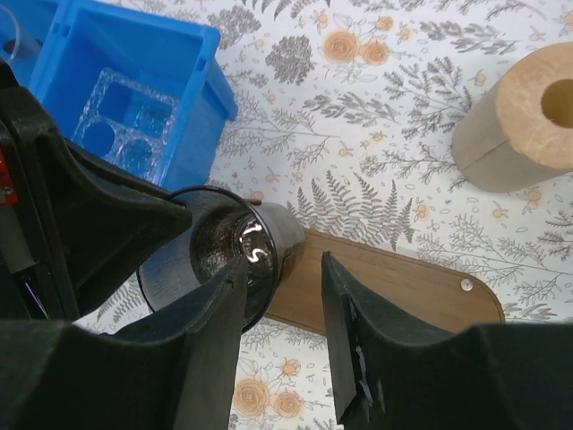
Okay, how far behind the wooden cylinder at 524,117 does the tray at 403,287 sit? Round it.
Answer: around 7cm
The wooden cylinder at 524,117 to the surface at 141,40, how far? Round it.
Answer: around 36cm
Camera distance of the surface at 252,339? Round it.
Answer: around 39cm
What's the distance from my viewpoint to the surface at 55,236? Round it.
Answer: around 12cm
The surface at 141,40 vs the surface at 342,38, which is nearer the lens?
Answer: the surface at 141,40
Which is closer to the camera if you compare the surface at 286,21 and the surface at 41,296?
Answer: the surface at 41,296
Next, the distance between the surface at 55,236 and the tray at 403,287. Round it.
Answer: around 31cm
